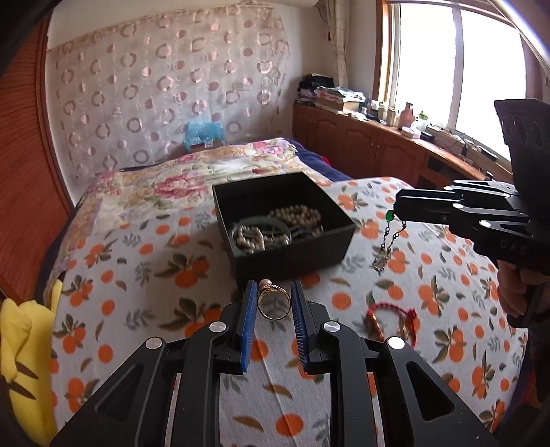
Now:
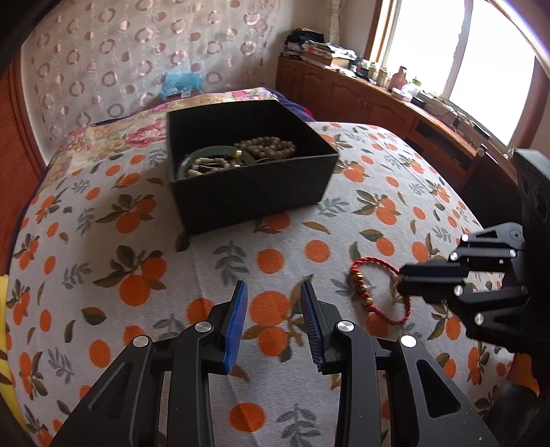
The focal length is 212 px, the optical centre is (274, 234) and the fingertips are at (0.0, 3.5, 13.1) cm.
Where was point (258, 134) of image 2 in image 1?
[289, 202]
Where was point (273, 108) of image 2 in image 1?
[301, 180]
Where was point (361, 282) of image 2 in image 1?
[375, 322]
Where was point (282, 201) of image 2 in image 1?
[313, 263]
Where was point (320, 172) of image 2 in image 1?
[342, 240]
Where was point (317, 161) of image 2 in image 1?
[339, 234]
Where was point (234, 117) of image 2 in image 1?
[268, 190]
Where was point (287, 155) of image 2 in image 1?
[315, 224]
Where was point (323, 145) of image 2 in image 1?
[344, 218]
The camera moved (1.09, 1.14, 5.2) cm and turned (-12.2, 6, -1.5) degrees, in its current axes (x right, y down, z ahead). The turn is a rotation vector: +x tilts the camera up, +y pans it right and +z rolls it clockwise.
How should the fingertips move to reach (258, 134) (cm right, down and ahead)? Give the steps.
In image 1: (289, 202)
Lens distortion: too large to triangulate
Depth by eye: about 23.0 cm
Right of the camera: about -1.9 cm
Down from the camera: about -11.8 cm
Offset = (right, down, depth) - fingertips = (-1.9, -11.8, 23.0) - (0.0, 3.5, 13.1) = (-1.9, -15.3, 9.9) cm
Would the fingertips close on that exact spot? no
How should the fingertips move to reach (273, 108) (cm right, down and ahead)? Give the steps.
In image 1: (301, 180)
Lens distortion: too large to triangulate
Depth by eye: about 21.3 cm
Right of the camera: about -0.2 cm
Down from the camera: about -14.5 cm
Offset = (right, down, depth) - fingertips = (-0.2, -14.5, 21.3) - (0.0, 3.5, 13.1) = (-0.2, -18.0, 8.2) cm
Would the fingertips close on that exact spot? no
